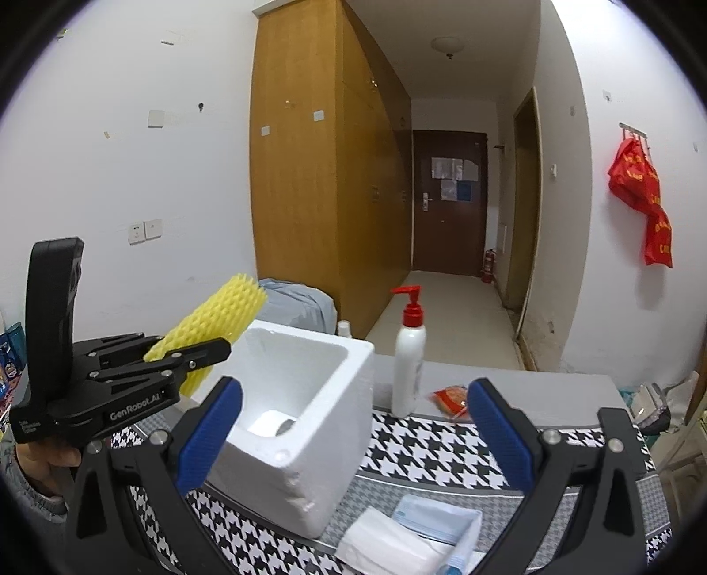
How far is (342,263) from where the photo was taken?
60.63 inches

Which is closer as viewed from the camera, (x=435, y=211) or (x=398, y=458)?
(x=398, y=458)

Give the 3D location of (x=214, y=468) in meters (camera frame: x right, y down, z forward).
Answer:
(-0.138, 0.164, 0.204)

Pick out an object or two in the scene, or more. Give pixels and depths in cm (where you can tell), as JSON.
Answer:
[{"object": "cloth", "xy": [286, 426]}, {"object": "houndstooth table", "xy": [442, 446], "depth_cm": 32.5}, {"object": "white foam box", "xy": [305, 398]}]

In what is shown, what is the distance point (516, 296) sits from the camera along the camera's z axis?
245.6cm

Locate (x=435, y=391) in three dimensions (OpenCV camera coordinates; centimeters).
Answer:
(13.3, 14.9, 41.6)

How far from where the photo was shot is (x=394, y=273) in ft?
9.461

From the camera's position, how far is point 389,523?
0.676ft

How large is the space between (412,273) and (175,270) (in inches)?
125.08

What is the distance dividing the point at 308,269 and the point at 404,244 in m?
2.045

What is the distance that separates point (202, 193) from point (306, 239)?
649 mm

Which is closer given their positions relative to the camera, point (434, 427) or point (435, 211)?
point (434, 427)

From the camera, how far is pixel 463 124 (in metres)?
2.908

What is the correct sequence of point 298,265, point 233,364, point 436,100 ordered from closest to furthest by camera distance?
point 233,364 < point 298,265 < point 436,100

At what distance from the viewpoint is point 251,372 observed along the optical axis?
33.6 cm

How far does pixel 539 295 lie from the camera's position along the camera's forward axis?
5.073ft

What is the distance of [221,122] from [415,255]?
10.391 feet

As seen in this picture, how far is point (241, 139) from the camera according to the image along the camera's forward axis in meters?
1.316
